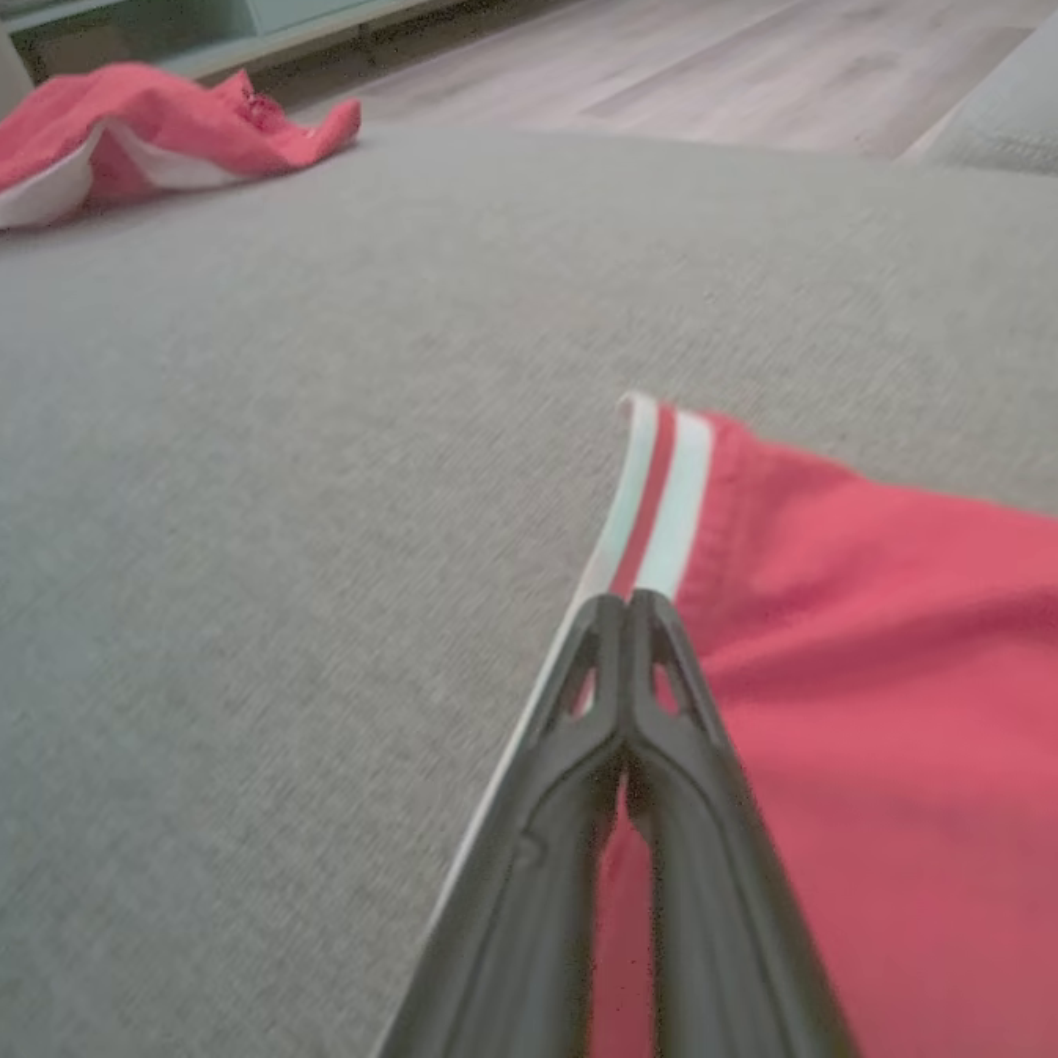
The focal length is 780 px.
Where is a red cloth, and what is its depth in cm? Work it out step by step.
Position in the image: (219, 132)
Edges: (101, 69), (129, 199)
Size in the image = √((129 - 101)² + (199 - 69)²) = 133 px
Physical size ≈ 6.0 cm
Depth = focal length × physical size / size in the image = 780 × 6.0 / 133 = 35.2 cm
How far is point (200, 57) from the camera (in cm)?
175.3
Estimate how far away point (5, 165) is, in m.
0.362
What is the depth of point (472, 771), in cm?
13.4
